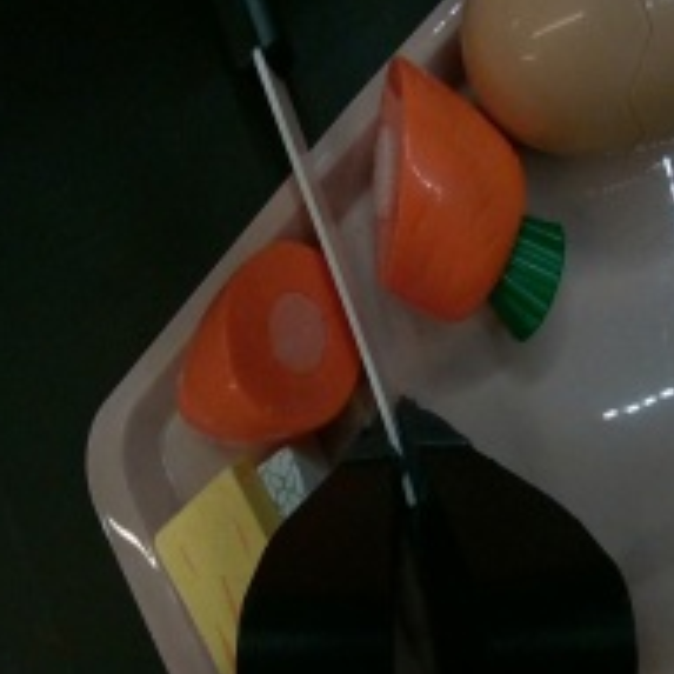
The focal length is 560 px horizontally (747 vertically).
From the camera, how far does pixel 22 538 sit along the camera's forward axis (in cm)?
19.0

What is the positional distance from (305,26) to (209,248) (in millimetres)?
55

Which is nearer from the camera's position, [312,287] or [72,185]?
[312,287]

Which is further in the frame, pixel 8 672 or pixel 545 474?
pixel 8 672

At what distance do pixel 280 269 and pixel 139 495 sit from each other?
73mm

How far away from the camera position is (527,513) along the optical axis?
0.086m

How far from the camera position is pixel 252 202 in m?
0.166

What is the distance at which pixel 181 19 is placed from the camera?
17.1 centimetres

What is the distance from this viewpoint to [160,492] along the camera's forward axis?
17.2 centimetres

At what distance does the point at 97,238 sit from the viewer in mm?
180

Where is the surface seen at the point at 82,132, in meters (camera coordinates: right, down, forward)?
(-0.079, -0.048, 0.181)

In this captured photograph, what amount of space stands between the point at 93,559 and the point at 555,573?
15.8 cm

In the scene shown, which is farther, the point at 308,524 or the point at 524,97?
the point at 524,97

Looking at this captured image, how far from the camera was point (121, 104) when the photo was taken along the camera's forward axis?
0.581 feet

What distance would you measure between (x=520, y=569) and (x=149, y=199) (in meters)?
0.142

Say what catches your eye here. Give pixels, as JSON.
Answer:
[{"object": "halves", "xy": [273, 340]}, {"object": "blade", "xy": [326, 227]}]

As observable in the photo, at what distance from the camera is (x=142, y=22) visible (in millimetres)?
175

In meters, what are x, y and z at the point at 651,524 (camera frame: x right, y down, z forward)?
(0.082, 0.037, 0.137)
